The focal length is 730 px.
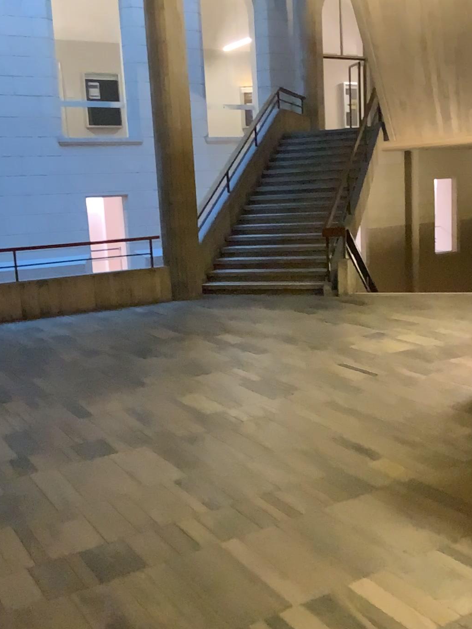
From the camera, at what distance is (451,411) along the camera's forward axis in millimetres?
4790

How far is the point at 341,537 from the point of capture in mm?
3206

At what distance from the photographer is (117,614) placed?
2728 mm

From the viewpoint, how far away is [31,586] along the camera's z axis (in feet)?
9.69

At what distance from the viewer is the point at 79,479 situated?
400cm

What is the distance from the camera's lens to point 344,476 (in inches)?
152

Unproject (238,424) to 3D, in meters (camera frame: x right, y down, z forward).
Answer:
(0.01, 0.72, 4.76)

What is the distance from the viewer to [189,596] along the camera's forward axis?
281 centimetres

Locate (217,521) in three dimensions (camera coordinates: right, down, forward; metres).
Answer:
(-0.09, 0.96, 3.44)

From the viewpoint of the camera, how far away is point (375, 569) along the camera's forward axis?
9.64 feet

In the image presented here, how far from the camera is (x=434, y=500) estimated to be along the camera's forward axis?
11.5 ft
